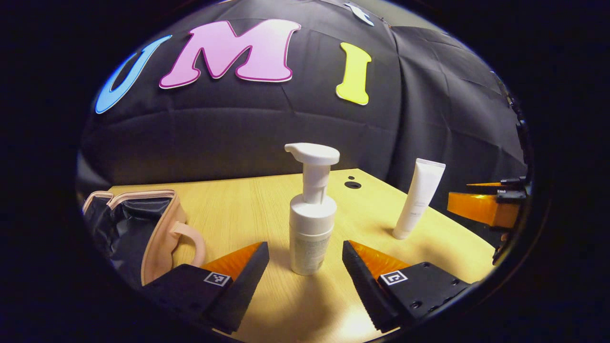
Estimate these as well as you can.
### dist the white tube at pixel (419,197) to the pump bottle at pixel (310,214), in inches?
roughly 7.6in

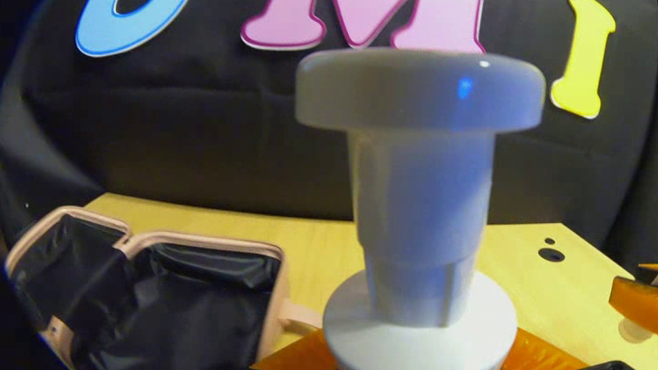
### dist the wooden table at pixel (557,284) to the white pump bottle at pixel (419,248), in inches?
roughly 17.9in

